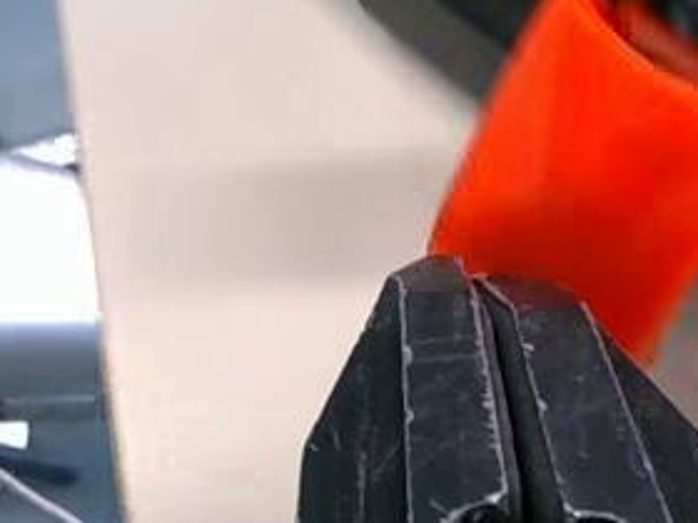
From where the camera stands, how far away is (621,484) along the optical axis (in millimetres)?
63

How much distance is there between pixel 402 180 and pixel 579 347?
0.085 m

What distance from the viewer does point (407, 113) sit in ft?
0.542

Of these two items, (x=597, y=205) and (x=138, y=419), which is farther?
(x=138, y=419)

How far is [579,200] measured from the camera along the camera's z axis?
10.4 centimetres

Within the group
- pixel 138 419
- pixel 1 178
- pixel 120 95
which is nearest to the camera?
pixel 138 419

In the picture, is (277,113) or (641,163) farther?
(277,113)

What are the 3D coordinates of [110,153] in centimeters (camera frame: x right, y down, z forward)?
(-4.0, -1.8, 17.0)

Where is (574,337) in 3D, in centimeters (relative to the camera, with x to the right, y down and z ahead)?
(1.8, 0.6, 7.9)

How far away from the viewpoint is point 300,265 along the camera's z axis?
155mm

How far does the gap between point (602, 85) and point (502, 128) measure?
0.49 inches

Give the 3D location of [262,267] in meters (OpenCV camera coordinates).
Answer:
(-0.013, 0.001, 0.156)

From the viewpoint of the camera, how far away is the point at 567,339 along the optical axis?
0.258 feet

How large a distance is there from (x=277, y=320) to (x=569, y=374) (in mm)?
83

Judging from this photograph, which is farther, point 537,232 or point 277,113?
point 277,113

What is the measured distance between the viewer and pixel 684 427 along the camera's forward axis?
0.233ft

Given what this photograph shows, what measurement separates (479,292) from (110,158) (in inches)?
3.79

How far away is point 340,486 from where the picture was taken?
6.8cm

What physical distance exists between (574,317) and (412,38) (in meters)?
0.092

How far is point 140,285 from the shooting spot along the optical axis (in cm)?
15.7

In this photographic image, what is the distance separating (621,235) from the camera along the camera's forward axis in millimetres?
104

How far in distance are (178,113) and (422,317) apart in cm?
10.3

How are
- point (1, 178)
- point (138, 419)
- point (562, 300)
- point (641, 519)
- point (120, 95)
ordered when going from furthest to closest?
point (1, 178)
point (120, 95)
point (138, 419)
point (562, 300)
point (641, 519)
